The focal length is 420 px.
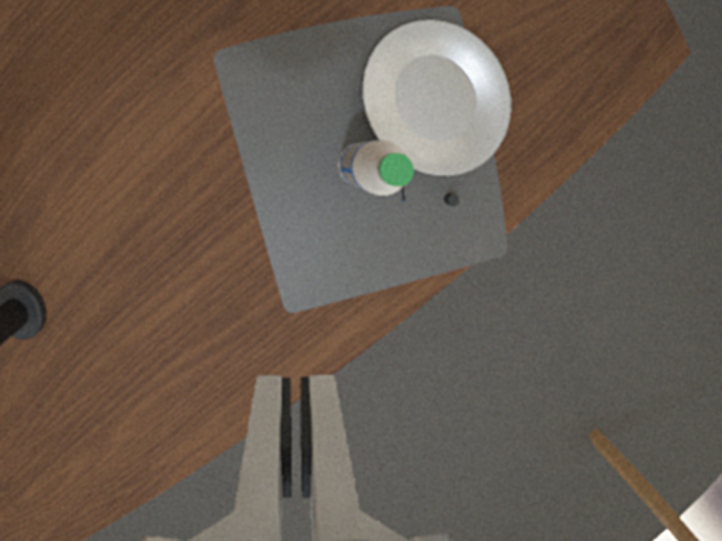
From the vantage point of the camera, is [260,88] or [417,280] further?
[417,280]

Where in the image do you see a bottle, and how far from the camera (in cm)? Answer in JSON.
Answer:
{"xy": [372, 168], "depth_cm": 38.4}

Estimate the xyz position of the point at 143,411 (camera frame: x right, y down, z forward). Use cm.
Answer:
(-32.5, 21.5, 55.5)

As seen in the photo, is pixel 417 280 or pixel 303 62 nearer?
pixel 303 62

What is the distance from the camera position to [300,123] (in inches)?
19.46

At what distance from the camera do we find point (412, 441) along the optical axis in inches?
71.36

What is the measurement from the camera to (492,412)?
6.091ft

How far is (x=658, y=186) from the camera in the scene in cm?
172.7

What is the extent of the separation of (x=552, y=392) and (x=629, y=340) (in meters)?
0.533

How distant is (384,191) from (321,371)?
11.69 inches

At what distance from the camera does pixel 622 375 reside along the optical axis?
1.997 metres

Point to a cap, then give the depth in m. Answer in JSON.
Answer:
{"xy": [452, 200], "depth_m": 0.541}

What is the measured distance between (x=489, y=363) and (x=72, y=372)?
1621mm

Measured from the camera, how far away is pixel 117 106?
1.443ft

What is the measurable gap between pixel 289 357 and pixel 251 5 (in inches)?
18.59

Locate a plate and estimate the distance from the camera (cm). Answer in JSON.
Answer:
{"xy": [437, 96], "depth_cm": 51.3}

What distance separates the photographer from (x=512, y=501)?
6.891ft

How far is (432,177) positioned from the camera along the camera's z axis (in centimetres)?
54.5

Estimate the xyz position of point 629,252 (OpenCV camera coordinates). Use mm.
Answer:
(1309, -97, 1782)
